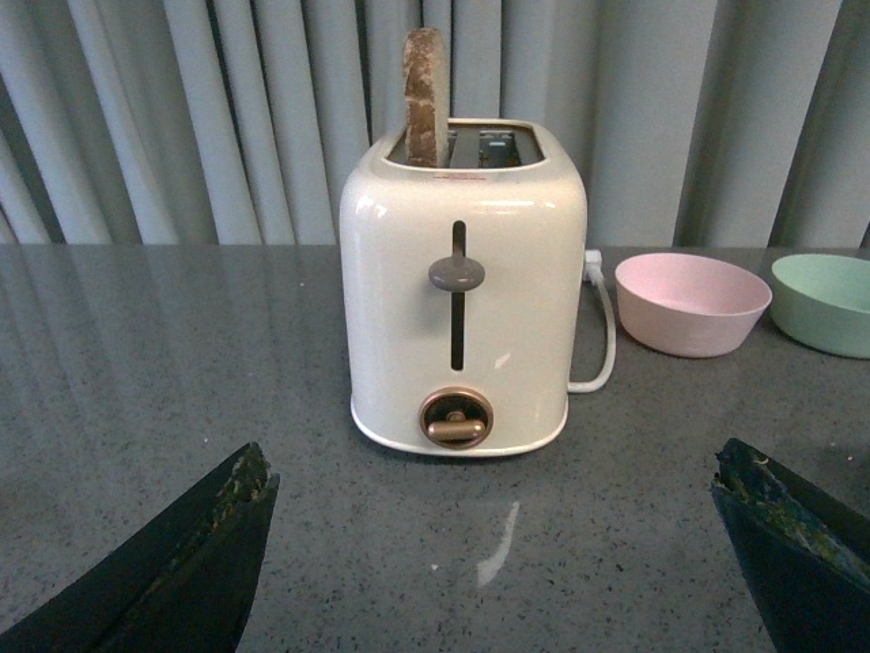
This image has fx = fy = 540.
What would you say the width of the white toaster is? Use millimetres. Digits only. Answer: 117
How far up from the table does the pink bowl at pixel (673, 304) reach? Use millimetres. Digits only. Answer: 46
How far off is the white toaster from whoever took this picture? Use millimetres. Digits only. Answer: 224
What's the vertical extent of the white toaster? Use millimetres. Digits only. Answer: 160
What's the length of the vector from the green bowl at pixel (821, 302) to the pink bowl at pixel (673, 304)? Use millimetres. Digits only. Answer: 111
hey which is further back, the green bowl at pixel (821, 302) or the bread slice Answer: green bowl
